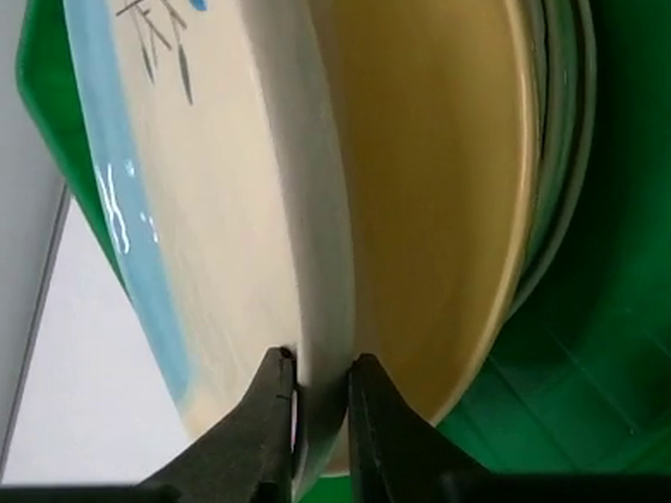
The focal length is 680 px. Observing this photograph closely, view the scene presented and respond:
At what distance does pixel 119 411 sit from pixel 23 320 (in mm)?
258

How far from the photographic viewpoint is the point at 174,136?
208mm

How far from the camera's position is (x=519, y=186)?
0.154 metres

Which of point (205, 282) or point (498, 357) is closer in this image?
point (205, 282)

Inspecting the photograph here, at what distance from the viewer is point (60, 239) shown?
522 millimetres

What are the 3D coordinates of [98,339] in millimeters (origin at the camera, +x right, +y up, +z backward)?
(-172, -63, -487)

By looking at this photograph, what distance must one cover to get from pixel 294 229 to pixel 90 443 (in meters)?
0.468

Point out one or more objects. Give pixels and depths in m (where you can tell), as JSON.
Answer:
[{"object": "yellow plate", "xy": [436, 103], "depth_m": 0.171}, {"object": "top plate", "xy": [179, 103]}]

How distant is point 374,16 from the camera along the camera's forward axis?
180 mm

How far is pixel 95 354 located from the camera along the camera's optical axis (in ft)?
1.625

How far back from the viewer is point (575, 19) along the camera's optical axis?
0.183m

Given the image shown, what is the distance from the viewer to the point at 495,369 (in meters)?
0.241

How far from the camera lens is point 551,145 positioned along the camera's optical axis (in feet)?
0.575

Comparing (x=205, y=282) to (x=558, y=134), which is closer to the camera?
(x=558, y=134)

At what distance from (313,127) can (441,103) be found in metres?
0.061

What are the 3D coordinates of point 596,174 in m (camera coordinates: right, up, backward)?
(0.080, 0.024, -0.207)

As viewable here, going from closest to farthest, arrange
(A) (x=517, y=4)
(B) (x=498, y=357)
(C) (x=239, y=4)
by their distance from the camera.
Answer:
1. (C) (x=239, y=4)
2. (A) (x=517, y=4)
3. (B) (x=498, y=357)

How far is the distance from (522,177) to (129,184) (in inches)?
6.29
